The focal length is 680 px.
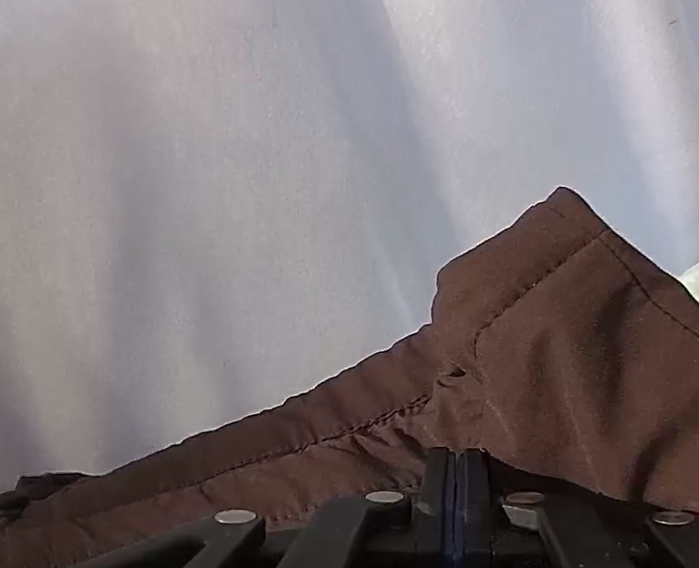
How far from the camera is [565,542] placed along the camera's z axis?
7.9cm

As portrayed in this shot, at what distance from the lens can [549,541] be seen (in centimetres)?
8.3

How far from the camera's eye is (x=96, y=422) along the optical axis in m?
0.40

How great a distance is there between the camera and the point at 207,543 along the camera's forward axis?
82 mm

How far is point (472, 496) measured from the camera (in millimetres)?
103

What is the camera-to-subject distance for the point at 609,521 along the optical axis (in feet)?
0.27

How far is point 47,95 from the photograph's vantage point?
0.32 m

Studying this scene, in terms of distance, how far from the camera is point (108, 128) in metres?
0.33
